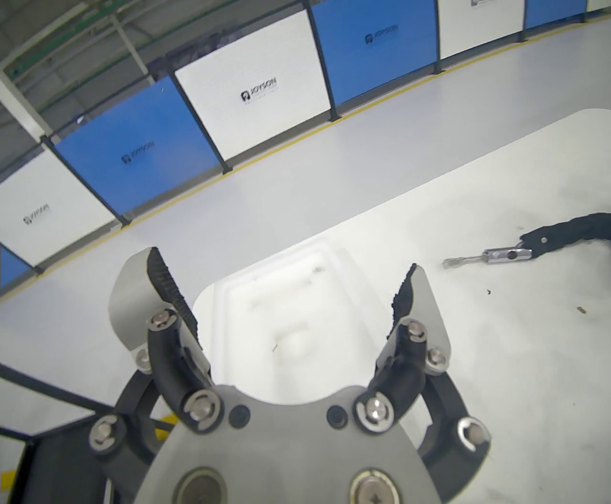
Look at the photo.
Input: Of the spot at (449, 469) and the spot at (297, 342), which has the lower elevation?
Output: the spot at (297, 342)
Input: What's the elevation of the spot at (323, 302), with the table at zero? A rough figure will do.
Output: 3 cm
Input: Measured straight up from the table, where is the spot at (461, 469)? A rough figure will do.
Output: 19 cm
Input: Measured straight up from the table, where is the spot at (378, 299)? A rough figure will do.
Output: 0 cm
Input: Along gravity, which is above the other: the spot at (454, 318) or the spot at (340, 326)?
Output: the spot at (340, 326)
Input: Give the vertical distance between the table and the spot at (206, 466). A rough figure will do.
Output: 22 cm
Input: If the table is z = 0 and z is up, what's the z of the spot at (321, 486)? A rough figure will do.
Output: 22 cm
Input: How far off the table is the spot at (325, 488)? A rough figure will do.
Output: 22 cm
